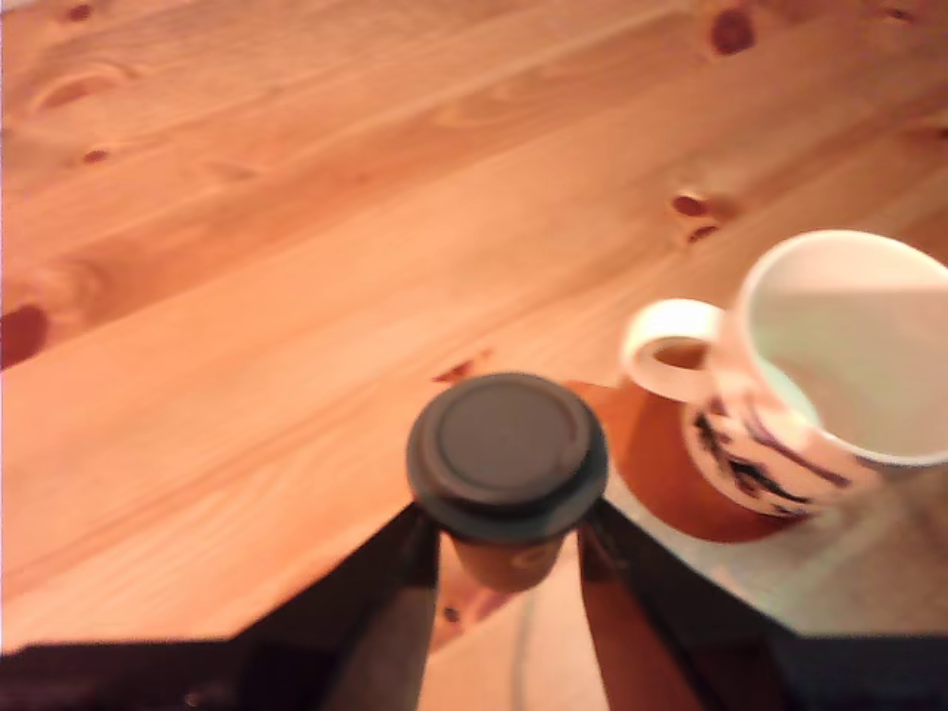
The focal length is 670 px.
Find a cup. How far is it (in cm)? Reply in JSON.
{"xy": [815, 400], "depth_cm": 26.1}
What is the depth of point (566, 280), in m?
0.305
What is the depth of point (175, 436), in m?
0.263
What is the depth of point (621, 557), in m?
0.097
